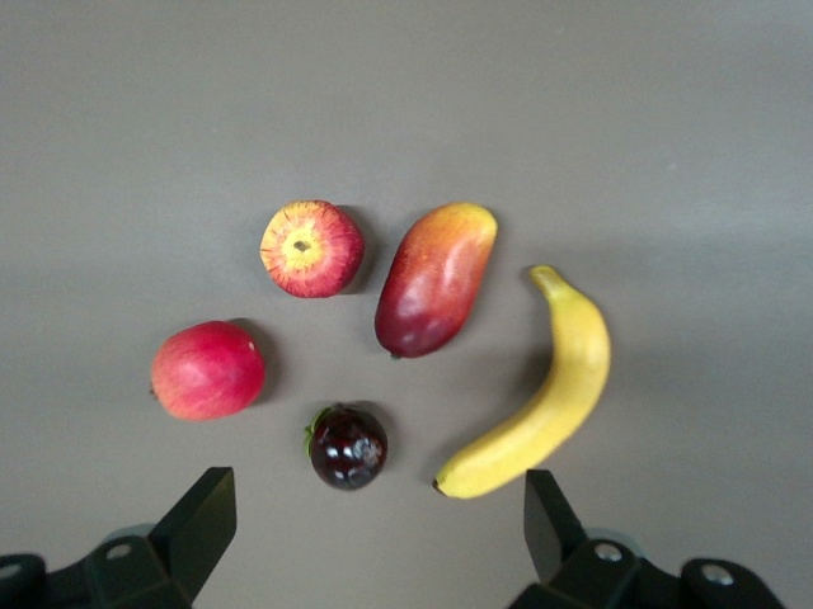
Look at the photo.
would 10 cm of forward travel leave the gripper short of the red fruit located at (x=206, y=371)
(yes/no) Yes
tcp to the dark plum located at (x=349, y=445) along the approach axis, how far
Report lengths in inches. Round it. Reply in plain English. In the gripper's forward direction, the gap from the tips to the dark plum located at (x=349, y=445) measures 7 in.
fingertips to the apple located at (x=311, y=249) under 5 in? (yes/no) No
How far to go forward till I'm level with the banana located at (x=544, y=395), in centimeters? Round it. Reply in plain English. The forward offset of the banana located at (x=544, y=395) from the gripper's fingertips along the approach axis is 19 cm.
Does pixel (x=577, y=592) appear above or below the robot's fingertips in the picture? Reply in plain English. In the picture, pixel (x=577, y=592) is below the robot's fingertips.
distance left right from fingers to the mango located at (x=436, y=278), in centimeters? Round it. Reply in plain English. The lateral shift required before the jaws line up with the mango located at (x=436, y=278) is 3 cm to the right.
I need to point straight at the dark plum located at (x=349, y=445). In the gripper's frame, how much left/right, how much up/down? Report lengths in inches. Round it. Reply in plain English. To center the dark plum located at (x=349, y=445) on the tool axis, the gripper moves 1 in to the left and 2 in down.
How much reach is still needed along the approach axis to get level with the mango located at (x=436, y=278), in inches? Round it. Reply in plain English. Looking down the gripper's axis, the fingertips are behind the mango located at (x=436, y=278) by 7 in.
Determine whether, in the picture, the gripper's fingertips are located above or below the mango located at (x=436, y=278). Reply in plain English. In the picture, the gripper's fingertips are below the mango located at (x=436, y=278).
